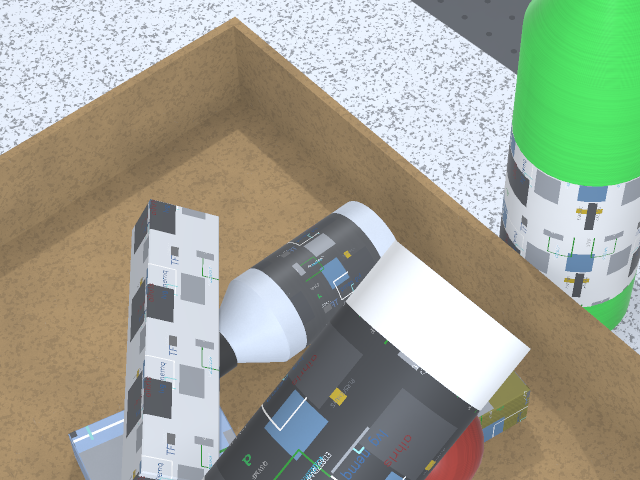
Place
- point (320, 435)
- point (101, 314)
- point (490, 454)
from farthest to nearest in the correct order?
point (101, 314) > point (490, 454) > point (320, 435)

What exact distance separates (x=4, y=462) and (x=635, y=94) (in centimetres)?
43.1

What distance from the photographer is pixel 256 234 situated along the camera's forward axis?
1015mm

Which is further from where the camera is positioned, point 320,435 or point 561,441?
point 561,441

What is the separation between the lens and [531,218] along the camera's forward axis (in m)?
0.880

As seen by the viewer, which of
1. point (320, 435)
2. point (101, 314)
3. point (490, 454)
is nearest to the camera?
point (320, 435)

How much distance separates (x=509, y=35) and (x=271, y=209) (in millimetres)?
1151

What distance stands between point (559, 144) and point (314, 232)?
0.615 ft

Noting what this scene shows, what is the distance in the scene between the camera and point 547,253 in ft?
2.929

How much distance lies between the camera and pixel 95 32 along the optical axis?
3.752ft

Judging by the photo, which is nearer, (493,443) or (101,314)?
(493,443)

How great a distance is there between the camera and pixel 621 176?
0.833m

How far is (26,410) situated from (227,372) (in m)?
0.129

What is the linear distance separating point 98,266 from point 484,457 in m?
0.286

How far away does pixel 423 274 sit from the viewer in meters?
0.732

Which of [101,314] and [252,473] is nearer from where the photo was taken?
[252,473]

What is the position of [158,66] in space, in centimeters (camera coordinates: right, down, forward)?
(-10.8, -11.6, 101.4)

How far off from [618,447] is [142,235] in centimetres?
31.3

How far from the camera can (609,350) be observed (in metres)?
0.873

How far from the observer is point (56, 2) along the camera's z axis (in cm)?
116.5

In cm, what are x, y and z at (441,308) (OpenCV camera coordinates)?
(5.8, 3.3, 72.6)

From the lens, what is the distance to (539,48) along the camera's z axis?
789 mm

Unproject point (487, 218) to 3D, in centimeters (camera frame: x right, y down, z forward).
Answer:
(11.3, -1.5, 102.3)
